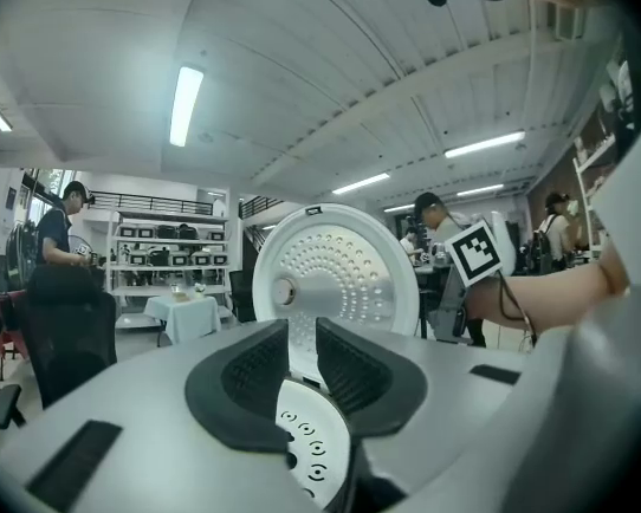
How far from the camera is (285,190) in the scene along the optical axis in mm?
4120

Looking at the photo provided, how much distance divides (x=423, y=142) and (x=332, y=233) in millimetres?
3214

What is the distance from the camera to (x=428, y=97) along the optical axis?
1429 millimetres

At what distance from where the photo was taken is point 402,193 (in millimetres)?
4901

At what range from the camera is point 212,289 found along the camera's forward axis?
264.8 centimetres

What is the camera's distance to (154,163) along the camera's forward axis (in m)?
2.077

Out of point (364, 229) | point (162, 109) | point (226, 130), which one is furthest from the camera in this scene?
point (226, 130)

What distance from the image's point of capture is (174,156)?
6.833 feet

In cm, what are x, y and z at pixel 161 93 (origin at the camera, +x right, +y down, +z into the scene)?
(-157.8, -160.7, 92.1)

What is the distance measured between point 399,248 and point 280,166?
10.043ft

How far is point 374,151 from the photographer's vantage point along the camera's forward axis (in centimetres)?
268.2

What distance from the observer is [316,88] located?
4.461 feet

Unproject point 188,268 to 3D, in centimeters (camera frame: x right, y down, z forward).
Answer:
(-205.9, 24.6, 238.8)

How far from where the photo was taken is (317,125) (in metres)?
1.993

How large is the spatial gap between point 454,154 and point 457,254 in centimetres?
292.5

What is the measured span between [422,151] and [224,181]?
3840 millimetres

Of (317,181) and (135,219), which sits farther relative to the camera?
(317,181)

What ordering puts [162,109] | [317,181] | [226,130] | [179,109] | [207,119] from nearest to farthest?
1. [179,109]
2. [162,109]
3. [207,119]
4. [226,130]
5. [317,181]

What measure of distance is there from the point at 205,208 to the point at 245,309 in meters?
7.329

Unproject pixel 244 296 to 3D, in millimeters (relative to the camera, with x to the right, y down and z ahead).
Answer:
(-1032, 563, 2306)

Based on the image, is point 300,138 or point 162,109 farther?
point 300,138

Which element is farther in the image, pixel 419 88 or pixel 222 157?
pixel 222 157

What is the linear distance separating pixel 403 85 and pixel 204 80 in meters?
1.992
